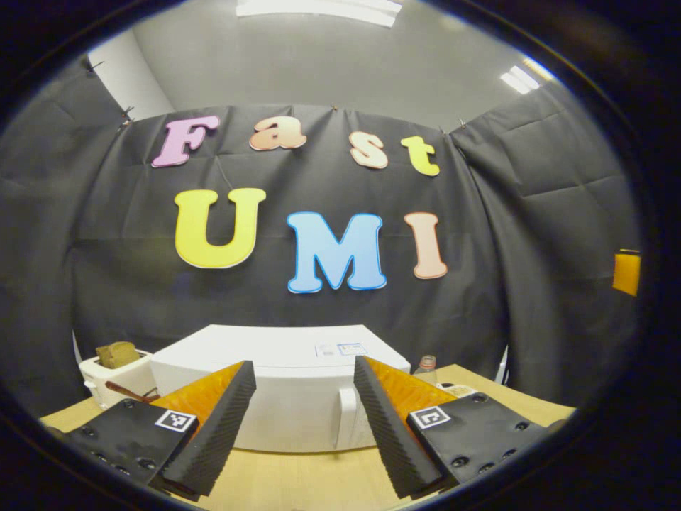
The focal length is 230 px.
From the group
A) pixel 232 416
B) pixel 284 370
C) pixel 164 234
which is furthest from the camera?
pixel 164 234

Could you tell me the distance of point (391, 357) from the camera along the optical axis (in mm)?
338

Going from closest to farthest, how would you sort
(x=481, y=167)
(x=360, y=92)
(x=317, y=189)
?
(x=317, y=189) → (x=481, y=167) → (x=360, y=92)

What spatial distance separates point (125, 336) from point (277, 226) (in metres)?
0.783

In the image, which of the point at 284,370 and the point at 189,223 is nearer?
the point at 284,370

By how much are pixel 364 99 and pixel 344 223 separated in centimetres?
237.2

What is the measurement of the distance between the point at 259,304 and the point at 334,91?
2708 millimetres

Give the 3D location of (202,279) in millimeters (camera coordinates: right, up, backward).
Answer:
(-470, -93, -668)

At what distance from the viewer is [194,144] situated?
75.3 cm

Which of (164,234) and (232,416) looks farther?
(164,234)

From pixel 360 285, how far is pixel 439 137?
3.886 feet

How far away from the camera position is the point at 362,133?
38.43 inches

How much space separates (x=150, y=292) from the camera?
58.1 cm

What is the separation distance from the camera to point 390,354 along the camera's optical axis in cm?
35.3

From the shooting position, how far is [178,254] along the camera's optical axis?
2.124 feet

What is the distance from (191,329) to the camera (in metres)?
0.614

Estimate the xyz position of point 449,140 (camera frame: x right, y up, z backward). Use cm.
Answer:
(74.3, 83.8, -117.2)

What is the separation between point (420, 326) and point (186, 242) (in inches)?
37.23

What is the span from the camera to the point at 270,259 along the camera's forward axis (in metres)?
0.759

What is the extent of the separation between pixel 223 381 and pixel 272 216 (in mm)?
761

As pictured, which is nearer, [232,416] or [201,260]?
[232,416]

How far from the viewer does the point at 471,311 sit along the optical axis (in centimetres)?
86.4

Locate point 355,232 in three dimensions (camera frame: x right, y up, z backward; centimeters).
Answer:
(5.7, 9.9, -85.7)
